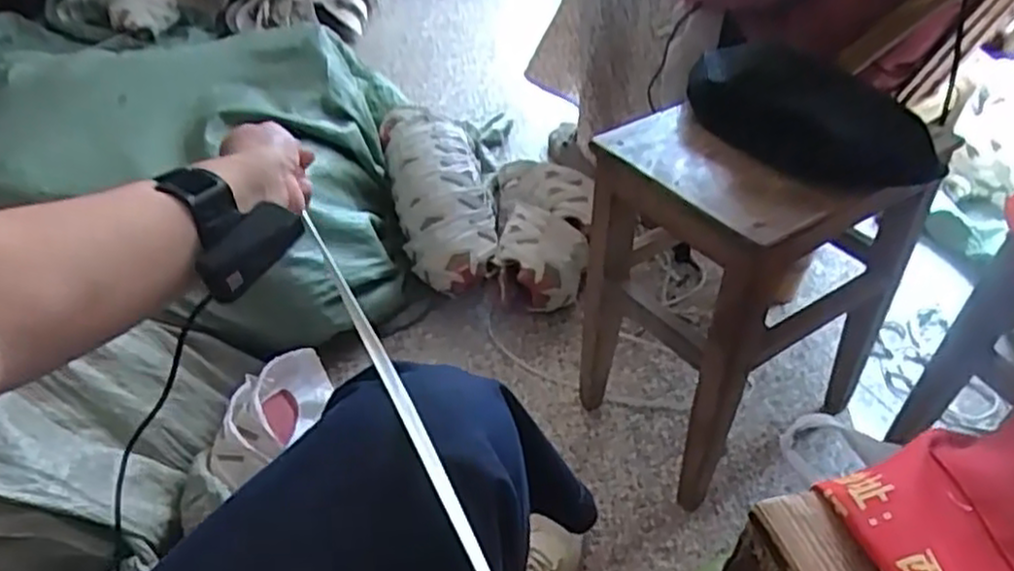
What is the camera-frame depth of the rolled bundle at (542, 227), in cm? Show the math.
Edges: (543, 161), (542, 312)
True size across the view ≈ 25.7 cm
Size in pixels = √((543 − 542)² + (312 − 161)²) = 151 px
Focal length ≈ 740 px
Distance from the camera = focal length × true size ÷ size in pixels = 740 × 25.7 ÷ 151 = 125.9 cm
